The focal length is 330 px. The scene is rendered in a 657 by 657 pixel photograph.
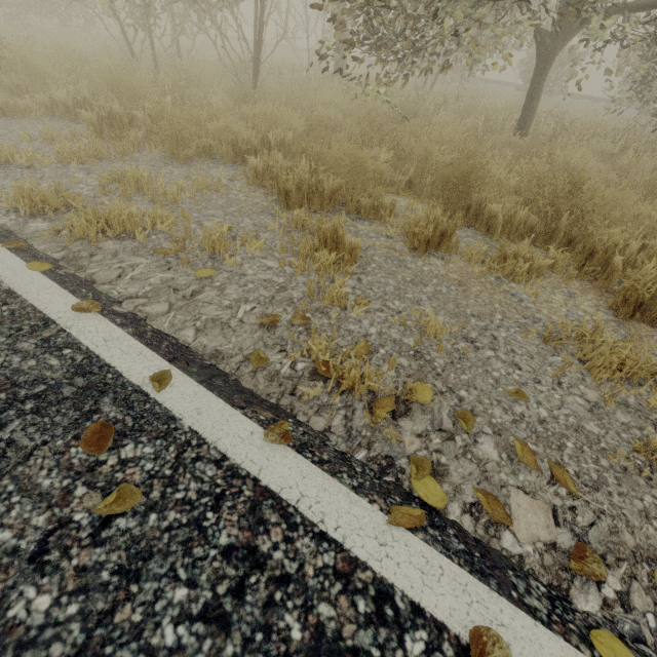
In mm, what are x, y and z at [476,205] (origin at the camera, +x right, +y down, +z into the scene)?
(1615, -1335, 3576)

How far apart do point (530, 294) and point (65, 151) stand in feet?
15.7

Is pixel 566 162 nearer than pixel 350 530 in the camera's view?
No

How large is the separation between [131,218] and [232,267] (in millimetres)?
885

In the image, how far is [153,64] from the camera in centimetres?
880

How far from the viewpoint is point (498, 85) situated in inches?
754

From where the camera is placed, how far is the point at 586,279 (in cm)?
285

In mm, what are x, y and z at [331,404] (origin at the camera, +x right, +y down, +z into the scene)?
(12, 359, 1540)

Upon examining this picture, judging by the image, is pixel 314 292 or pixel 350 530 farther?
pixel 314 292

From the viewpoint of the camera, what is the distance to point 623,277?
3000 millimetres

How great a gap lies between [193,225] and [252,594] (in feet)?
8.78

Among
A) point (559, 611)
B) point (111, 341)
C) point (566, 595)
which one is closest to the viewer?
point (559, 611)

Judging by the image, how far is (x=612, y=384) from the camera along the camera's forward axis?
1.93 meters

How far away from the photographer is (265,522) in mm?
1020

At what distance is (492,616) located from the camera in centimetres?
92

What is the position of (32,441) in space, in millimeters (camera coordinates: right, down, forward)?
(-994, 381, 1103)

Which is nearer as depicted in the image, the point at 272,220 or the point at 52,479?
the point at 52,479

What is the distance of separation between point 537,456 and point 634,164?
7016mm

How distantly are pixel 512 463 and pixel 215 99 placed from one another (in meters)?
7.78

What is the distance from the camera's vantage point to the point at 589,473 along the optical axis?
147cm

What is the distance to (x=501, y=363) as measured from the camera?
1948mm

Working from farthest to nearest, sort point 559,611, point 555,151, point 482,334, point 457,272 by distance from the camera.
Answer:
1. point 555,151
2. point 457,272
3. point 482,334
4. point 559,611

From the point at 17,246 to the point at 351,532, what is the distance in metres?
2.49
